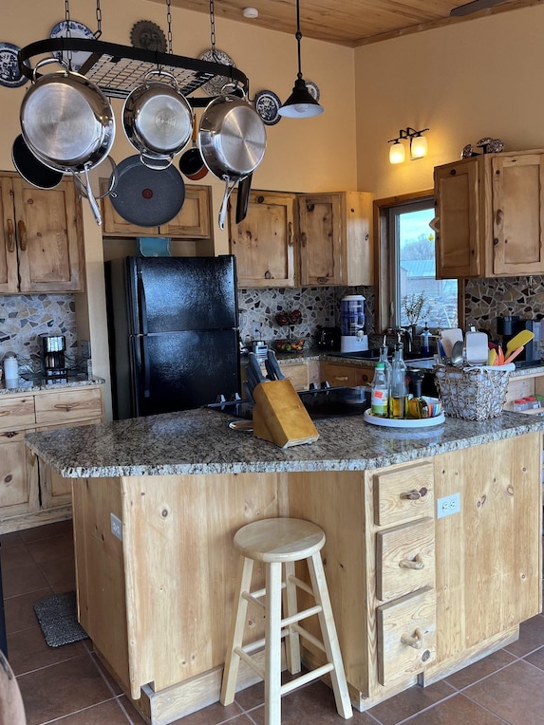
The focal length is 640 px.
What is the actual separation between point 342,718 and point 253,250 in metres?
3.40

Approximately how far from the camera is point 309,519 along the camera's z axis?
2313mm

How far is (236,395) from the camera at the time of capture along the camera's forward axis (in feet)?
13.3

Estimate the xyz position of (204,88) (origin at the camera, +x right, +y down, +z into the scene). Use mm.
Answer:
(-449, -1826, 4232)

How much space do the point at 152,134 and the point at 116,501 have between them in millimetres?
1244

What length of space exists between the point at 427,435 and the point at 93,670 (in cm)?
159

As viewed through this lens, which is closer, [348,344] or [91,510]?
[91,510]

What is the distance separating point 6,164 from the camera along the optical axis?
3.93 meters

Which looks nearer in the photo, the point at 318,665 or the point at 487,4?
the point at 318,665

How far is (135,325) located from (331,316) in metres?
2.21

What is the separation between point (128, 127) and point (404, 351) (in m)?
3.31

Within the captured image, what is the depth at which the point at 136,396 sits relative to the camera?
4.00 meters

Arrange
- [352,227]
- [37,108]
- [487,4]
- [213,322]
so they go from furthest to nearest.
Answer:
[352,227] > [213,322] > [487,4] > [37,108]

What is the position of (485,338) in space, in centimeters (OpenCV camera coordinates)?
(84, -10, 250)

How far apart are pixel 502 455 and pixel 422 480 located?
0.43m

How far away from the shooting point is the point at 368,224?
5168mm

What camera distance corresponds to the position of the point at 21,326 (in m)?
4.43

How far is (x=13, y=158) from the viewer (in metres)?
2.39

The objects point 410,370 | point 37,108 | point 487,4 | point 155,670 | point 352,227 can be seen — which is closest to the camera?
point 37,108

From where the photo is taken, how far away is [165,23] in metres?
4.36

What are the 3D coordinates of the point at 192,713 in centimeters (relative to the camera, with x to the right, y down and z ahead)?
(-28, 122, 224)

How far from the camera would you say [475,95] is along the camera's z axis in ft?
14.1

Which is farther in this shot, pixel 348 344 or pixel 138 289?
pixel 348 344
